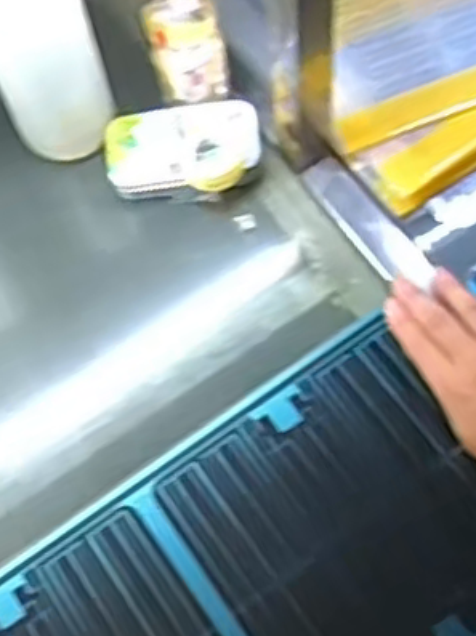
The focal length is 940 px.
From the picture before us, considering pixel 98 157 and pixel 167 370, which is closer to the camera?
pixel 167 370

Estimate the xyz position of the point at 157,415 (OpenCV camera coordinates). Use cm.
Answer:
(-5.4, 6.6, 63.0)

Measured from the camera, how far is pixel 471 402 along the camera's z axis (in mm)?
581

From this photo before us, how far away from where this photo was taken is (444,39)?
728 mm

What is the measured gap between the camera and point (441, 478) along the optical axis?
23.81 inches

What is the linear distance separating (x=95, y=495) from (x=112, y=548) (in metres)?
0.045

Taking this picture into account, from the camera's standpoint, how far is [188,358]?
0.653 meters

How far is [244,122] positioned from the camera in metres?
0.690

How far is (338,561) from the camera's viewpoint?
0.587m

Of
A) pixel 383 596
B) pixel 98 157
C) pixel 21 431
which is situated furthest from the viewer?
pixel 98 157

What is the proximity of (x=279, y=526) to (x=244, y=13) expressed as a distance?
1.304ft

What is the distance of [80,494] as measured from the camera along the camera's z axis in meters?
0.620

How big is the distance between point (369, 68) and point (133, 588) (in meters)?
0.424

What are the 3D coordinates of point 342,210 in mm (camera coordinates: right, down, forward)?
(76, -78, 686)

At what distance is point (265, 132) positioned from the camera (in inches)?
28.06

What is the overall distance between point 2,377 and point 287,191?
0.249 m

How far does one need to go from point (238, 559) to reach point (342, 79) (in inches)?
14.70

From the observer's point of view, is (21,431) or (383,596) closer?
(383,596)

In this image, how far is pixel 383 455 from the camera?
0.615 m

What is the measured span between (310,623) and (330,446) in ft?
0.378

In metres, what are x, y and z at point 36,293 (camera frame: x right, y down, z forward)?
(-0.151, -0.018, 0.694)

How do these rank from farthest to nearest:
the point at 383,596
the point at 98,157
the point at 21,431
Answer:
the point at 98,157 > the point at 21,431 > the point at 383,596

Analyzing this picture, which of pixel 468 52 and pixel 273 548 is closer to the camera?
pixel 273 548
